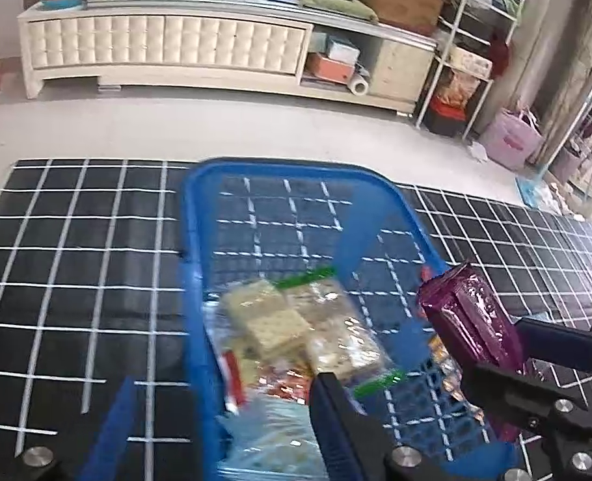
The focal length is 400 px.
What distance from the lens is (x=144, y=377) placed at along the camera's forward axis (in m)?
0.276

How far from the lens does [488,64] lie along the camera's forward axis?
1.522 metres

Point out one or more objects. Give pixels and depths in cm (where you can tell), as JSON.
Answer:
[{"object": "clear blue bag", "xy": [272, 463]}, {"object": "blue plastic basket", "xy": [189, 229], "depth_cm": 22.5}, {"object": "wire shelf", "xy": [468, 54]}, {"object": "black grid-patterned table cover", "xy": [58, 294], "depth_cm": 30.3}, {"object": "purple packet", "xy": [468, 327], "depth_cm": 15.7}, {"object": "white cabinet", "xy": [162, 41], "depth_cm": 129.2}]

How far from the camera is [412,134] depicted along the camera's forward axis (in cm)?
169.1

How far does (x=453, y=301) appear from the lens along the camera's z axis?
6.38 inches

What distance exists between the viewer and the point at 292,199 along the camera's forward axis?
0.317 m

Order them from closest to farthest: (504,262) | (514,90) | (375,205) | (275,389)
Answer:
(275,389) < (375,205) < (504,262) < (514,90)

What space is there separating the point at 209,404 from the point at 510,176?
1951 millimetres

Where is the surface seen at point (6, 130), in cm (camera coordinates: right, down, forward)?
(-99.8, -42.2, 111.1)

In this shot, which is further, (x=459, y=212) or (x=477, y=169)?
(x=477, y=169)

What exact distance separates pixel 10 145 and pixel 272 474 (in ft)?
4.466

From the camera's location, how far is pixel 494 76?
1.577 meters

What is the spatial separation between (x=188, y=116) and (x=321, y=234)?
46.03 inches

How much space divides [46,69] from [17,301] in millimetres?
1381

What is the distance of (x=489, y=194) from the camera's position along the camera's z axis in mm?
1543

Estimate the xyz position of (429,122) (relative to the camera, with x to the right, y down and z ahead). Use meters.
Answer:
(0.640, -0.551, 1.749)

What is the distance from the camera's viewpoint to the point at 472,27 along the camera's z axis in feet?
4.677

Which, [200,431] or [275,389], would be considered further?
[275,389]
